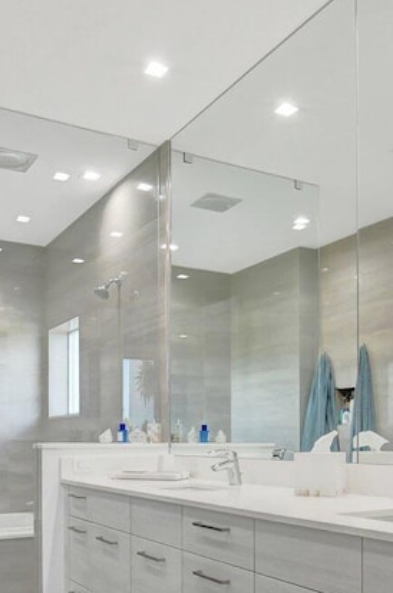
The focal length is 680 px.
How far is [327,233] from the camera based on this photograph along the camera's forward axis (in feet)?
8.45

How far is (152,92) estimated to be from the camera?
10.9 feet

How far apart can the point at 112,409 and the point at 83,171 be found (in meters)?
1.29

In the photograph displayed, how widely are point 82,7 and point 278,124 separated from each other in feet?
2.83

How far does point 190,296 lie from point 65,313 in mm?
748

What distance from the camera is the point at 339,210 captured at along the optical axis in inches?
100

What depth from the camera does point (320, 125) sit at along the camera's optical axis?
2787mm

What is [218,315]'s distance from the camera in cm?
327

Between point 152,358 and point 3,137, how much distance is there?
130cm

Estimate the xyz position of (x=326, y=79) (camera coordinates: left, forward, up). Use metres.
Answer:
(-0.47, 2.74, 0.75)

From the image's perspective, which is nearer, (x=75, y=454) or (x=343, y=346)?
(x=343, y=346)

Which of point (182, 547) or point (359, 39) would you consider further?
point (359, 39)

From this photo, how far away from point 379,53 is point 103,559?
81.0 inches

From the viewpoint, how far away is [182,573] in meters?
2.00

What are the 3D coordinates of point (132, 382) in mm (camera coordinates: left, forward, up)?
(348, 3675, -475)

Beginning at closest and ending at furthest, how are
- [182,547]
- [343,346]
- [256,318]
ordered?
[182,547] < [343,346] < [256,318]

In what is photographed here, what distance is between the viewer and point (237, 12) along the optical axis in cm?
274

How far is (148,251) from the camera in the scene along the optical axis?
3811 mm

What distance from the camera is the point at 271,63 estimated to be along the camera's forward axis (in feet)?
9.87

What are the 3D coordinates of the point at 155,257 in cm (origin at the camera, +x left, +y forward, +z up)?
(22, 377, 18)

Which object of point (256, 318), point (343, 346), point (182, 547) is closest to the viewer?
point (182, 547)

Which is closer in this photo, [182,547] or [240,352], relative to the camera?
[182,547]

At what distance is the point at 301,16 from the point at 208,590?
2070 millimetres
